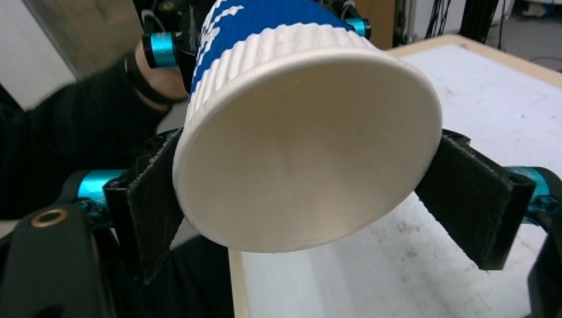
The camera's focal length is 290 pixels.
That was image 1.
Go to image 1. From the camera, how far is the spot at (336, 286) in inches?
11
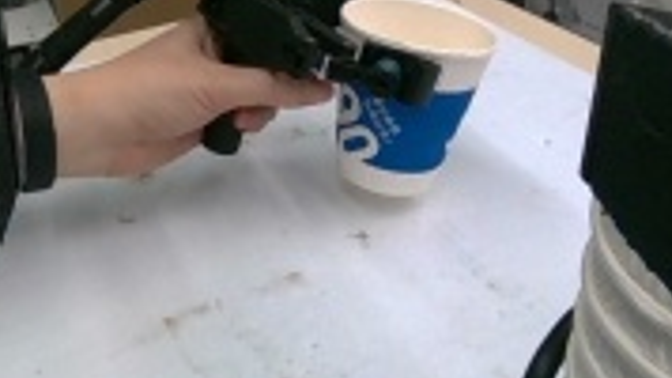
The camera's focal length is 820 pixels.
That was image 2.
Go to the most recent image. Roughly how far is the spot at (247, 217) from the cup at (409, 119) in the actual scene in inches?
5
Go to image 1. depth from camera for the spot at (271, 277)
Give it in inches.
11
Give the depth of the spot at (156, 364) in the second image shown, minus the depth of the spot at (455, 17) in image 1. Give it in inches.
-39
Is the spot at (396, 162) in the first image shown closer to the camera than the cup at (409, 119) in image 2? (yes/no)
Yes
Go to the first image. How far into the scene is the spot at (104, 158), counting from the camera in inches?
13
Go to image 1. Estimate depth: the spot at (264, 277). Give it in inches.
11
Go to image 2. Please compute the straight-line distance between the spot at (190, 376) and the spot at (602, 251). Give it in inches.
10
